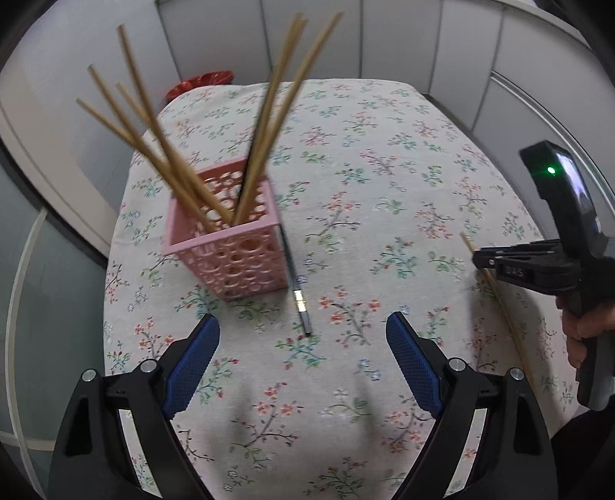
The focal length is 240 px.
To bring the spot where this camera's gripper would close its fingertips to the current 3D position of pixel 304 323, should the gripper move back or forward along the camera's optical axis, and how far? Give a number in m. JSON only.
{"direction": "forward", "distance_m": 0.068}

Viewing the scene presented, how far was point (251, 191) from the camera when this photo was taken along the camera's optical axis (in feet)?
0.493

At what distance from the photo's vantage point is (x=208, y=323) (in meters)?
0.101

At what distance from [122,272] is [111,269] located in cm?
2.1

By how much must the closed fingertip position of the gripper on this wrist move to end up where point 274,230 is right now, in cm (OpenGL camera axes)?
(-1.8, 4.9, -1.4)

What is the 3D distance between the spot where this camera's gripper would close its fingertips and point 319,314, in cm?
7.7

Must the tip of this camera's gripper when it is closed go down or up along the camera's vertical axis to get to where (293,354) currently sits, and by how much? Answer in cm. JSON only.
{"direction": "down", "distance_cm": 4.9}

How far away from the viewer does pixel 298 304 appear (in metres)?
0.209

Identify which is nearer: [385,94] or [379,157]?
[379,157]

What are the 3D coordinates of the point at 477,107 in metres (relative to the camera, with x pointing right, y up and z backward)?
(0.712, 0.598, -0.628)

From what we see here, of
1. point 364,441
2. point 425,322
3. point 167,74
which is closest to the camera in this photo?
point 364,441

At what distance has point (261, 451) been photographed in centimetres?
14.3

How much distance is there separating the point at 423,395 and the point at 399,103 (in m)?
0.504

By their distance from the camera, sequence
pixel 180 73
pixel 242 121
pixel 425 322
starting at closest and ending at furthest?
1. pixel 425 322
2. pixel 242 121
3. pixel 180 73

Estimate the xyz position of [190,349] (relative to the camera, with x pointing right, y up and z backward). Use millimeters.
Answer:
(-45, -38, -81)

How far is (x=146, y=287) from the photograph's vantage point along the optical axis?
227 mm

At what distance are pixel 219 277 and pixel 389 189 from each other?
21.9 cm

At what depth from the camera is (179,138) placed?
0.355 m

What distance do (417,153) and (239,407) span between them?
0.388m

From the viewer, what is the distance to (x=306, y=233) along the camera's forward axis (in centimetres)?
24.8

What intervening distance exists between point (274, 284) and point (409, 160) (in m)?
0.256

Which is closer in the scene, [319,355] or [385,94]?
[319,355]

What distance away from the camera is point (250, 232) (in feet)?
0.445

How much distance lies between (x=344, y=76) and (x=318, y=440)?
1.196m

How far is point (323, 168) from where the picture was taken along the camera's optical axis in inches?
11.64

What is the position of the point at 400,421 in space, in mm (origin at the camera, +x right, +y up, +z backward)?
(80, -138, -148)

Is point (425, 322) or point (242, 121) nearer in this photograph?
point (425, 322)
